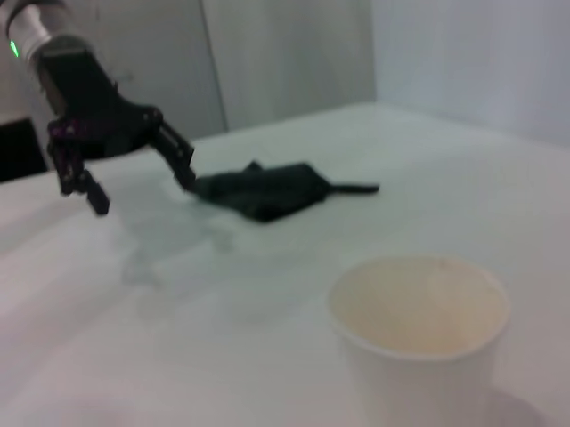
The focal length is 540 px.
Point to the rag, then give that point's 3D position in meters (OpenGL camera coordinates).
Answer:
(268, 189), at (-0.022, 0.025, -0.522)

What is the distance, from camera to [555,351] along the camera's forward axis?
0.308 metres

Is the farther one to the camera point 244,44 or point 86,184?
point 244,44

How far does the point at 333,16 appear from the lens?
1.145 meters

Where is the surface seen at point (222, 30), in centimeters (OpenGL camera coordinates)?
(-21.1, 56.6, -166.2)

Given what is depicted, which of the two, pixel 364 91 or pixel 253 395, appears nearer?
pixel 253 395

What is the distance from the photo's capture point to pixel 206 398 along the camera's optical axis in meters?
0.305

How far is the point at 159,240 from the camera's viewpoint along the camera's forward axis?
50.6 cm

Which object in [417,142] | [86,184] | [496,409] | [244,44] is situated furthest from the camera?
[244,44]

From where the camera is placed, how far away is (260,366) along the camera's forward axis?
324 mm

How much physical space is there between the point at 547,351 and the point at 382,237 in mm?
178

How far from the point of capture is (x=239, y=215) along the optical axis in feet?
1.760

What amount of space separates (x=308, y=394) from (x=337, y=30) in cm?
98.5

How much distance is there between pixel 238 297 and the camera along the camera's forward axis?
0.398 m

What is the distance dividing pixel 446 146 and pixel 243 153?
267mm

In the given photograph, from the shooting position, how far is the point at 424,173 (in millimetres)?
597

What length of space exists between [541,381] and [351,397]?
101 mm

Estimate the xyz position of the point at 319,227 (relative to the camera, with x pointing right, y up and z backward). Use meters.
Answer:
(0.026, -0.011, -0.495)
